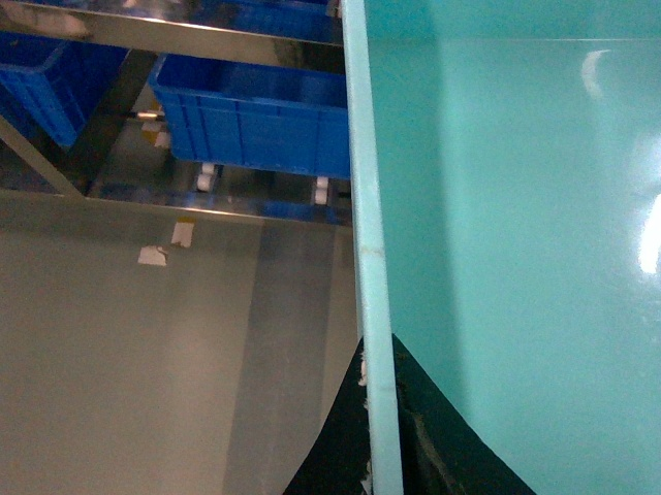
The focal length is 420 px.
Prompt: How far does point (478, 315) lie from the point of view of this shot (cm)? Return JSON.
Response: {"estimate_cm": 16.1}

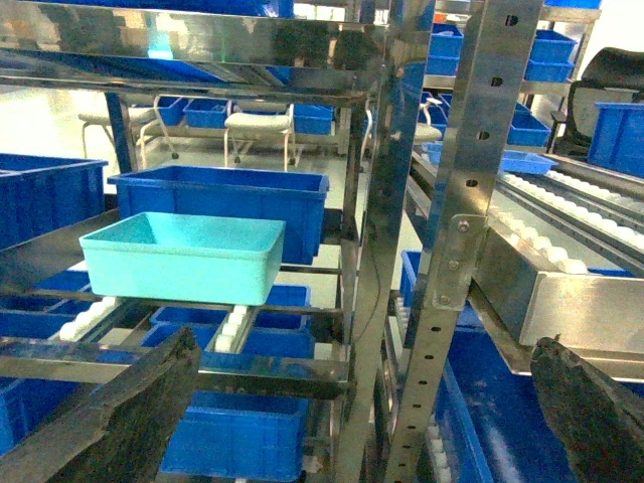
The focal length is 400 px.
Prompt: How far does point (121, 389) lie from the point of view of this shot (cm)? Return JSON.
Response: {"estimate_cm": 7.4}

